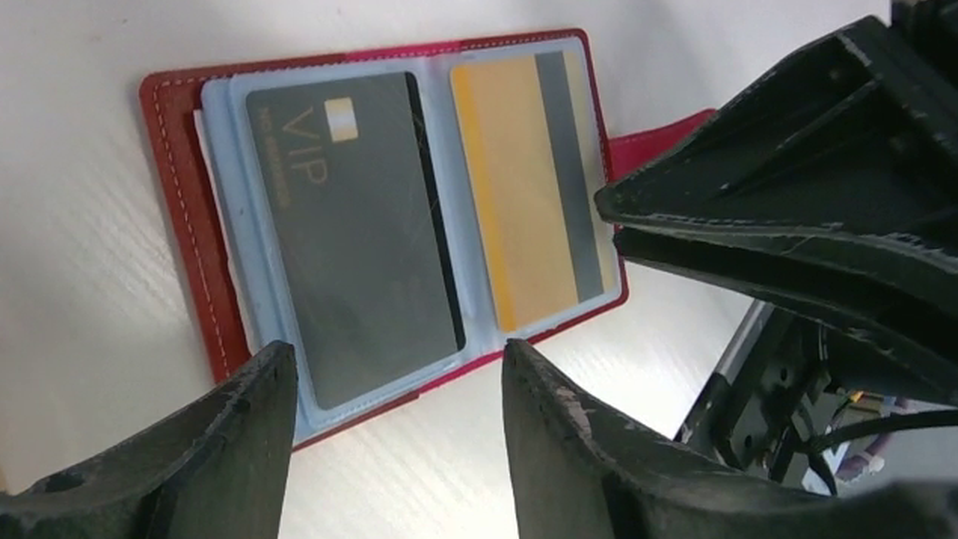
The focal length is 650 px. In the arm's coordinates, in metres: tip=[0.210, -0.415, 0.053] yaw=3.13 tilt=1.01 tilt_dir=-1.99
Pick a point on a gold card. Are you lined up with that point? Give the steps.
Gold card: pixel (525, 189)
Where the gripper would land if lowered vertically: (336, 342)
Offset right in the image ~ 0.067 m
Offset up in the image ~ 0.046 m
Image right, in the arm's axes = (cos(yaw), sin(yaw)) = (cos(3.13), sin(3.13)) = (-1.000, 0.012)
Image up, in the arm's axes = (-sin(yaw), cos(yaw)) = (-0.012, -1.000)
Move = offset right * image right + offset up * image up = 0.067 * (-1.000, 0.012) + 0.046 * (-0.012, -1.000) = (-0.068, -0.045) m
Target = tip + move = (0.210, -0.415) + (-0.068, -0.045) = (0.142, -0.460) m
Distance to move = sqrt((-0.068)**2 + (-0.045)**2) = 0.082 m
Lined up (within 0.02 m)? 0.082 >= 0.02, so no
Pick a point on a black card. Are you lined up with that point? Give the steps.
Black card: pixel (352, 231)
Where the gripper would land if lowered vertically: (336, 342)
Offset right in the image ~ 0.005 m
Offset up in the image ~ 0.030 m
Image right, in the arm's axes = (cos(yaw), sin(yaw)) = (cos(3.13), sin(3.13)) = (-1.000, 0.012)
Image up, in the arm's axes = (-sin(yaw), cos(yaw)) = (-0.012, -1.000)
Move = offset right * image right + offset up * image up = 0.005 * (-1.000, 0.012) + 0.030 * (-0.012, -1.000) = (-0.005, -0.030) m
Target = tip + move = (0.210, -0.415) + (-0.005, -0.030) = (0.205, -0.445) m
Distance to move = sqrt((-0.005)**2 + (-0.030)**2) = 0.030 m
Lined up (within 0.02 m)? 0.030 >= 0.02, so no
